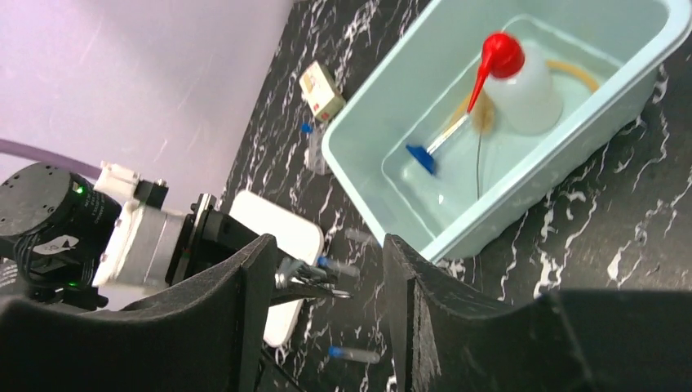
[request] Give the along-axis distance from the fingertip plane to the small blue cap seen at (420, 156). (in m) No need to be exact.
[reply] 0.25 m
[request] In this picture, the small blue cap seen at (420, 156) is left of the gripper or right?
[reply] Right
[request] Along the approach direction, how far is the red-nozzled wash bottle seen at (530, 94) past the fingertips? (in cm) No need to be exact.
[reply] 21 cm
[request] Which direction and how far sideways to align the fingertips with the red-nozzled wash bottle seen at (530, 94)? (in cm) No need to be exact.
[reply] 19 cm to the right
